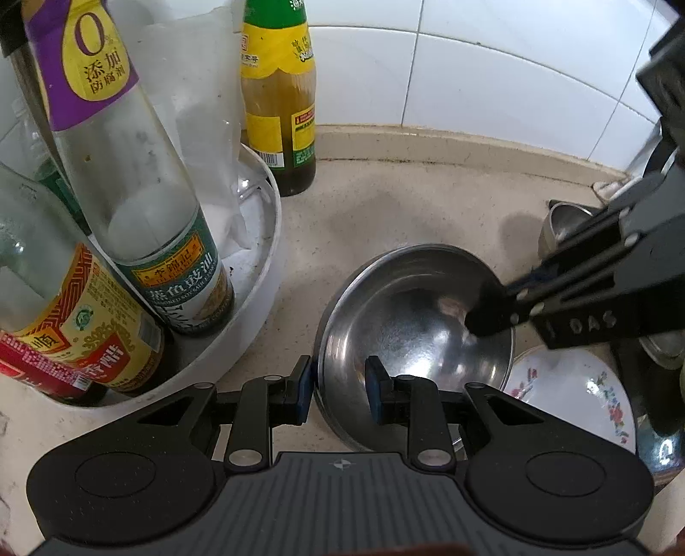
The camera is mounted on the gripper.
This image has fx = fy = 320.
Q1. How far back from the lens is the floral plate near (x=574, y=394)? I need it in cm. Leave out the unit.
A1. 18.9

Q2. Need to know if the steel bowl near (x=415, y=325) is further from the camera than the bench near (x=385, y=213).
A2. No

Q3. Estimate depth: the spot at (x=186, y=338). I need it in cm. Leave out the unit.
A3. 19.2

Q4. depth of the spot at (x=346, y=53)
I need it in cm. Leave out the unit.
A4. 26.1

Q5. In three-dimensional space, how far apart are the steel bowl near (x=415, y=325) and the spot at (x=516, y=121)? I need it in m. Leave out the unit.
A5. 0.329

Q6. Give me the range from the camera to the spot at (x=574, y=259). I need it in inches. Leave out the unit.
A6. 5.8

